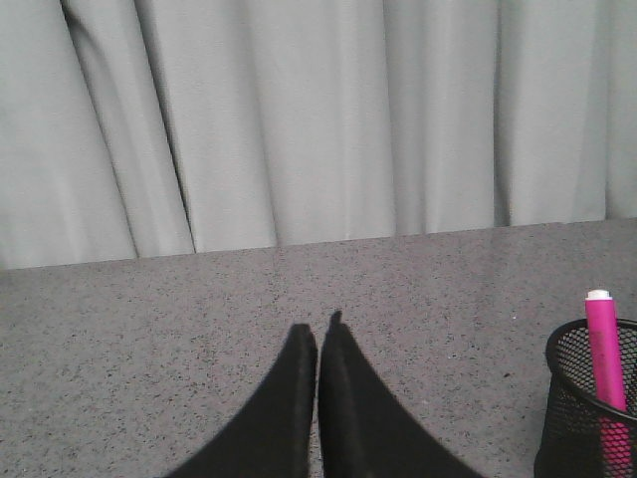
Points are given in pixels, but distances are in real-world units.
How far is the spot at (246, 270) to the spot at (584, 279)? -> 37.6 centimetres
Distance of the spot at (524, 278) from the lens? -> 53.7 centimetres
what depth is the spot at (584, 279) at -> 53.0 centimetres
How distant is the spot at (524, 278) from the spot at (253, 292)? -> 29.6 centimetres
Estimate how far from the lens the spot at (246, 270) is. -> 58.6 centimetres
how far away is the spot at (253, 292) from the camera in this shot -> 54.2 centimetres
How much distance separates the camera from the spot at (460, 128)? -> 60.3 centimetres
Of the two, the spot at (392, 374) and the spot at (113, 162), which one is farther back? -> the spot at (113, 162)
